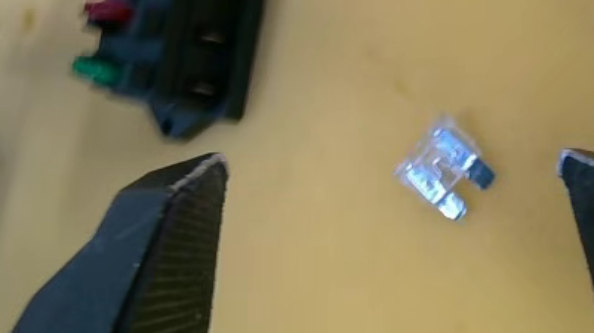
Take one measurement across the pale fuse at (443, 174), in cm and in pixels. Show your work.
Real size ≈ 1.7 cm
Endpoints: (424, 198), (472, 142)
Size in the image = √((472 - 424)² + (198 - 142)²) = 74 px
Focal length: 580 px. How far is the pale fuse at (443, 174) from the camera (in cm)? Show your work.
Distance from the camera = focal length × real size / size in the image = 580 × 1.7 / 74 = 13.3 cm
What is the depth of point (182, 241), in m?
0.075
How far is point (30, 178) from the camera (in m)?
0.252
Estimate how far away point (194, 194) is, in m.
0.082
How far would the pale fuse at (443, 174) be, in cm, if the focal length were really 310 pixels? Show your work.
Distance from the camera = focal length × real size / size in the image = 310 × 1.7 / 74 = 7.1 cm
